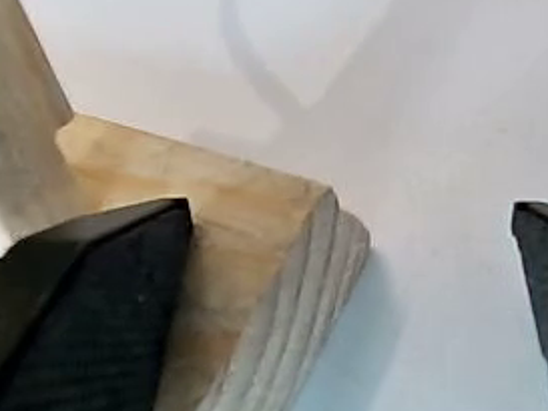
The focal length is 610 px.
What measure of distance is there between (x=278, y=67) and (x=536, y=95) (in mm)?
71

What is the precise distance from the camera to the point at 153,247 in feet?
0.280

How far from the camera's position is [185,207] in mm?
97

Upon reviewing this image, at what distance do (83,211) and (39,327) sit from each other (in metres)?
0.049

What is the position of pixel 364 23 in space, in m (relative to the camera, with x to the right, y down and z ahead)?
(0.025, -0.051, 0.166)

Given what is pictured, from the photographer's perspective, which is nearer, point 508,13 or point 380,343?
point 380,343

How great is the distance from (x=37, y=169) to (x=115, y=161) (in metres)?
0.018

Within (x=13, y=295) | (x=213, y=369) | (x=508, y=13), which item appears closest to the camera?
(x=13, y=295)

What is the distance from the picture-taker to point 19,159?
98 mm

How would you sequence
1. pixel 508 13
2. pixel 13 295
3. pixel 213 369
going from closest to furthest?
1. pixel 13 295
2. pixel 213 369
3. pixel 508 13

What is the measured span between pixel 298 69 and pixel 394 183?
0.051 m

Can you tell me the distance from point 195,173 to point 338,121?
5.3 cm

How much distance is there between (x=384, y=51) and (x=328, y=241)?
0.241 feet

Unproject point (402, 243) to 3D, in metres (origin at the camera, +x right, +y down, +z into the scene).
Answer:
(0.026, 0.008, 0.123)

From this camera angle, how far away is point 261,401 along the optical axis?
0.329ft

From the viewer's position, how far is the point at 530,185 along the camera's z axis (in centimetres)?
12.0

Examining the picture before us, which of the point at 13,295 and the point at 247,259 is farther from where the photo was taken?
the point at 247,259

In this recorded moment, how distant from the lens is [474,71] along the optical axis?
142 mm

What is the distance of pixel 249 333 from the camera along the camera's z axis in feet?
0.306

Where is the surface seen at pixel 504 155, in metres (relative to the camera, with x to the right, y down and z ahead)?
(0.050, -0.011, 0.126)

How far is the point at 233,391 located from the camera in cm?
9.4

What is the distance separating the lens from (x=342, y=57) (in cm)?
16.2
